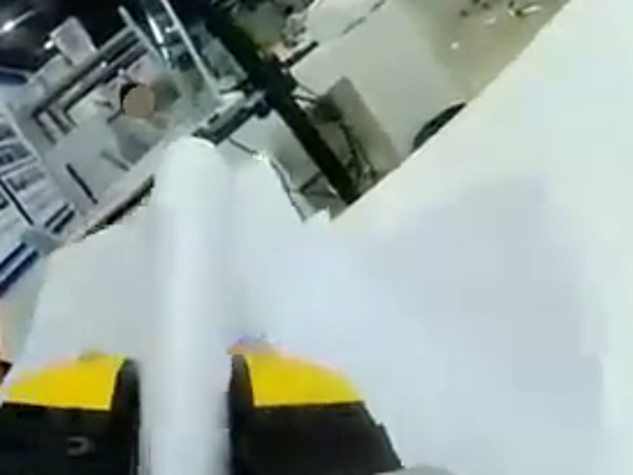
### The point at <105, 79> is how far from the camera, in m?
3.980 m

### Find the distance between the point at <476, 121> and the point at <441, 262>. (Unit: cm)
19.0 cm

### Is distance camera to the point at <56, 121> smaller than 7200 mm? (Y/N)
Y

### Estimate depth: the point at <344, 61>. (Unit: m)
1.708 m

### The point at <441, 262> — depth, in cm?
31.2 cm

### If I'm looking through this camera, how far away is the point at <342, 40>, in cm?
167.8 cm

